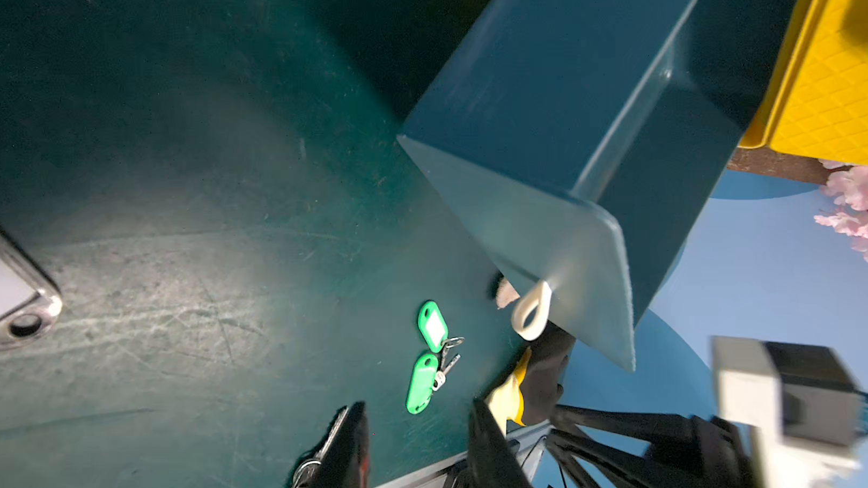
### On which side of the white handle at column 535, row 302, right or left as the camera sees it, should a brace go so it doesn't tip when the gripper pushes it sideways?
right

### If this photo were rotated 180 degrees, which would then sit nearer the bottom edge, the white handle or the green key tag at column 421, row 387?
the white handle

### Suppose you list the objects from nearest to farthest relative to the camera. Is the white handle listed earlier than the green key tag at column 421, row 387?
yes

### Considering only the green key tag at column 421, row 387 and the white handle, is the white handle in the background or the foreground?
the foreground

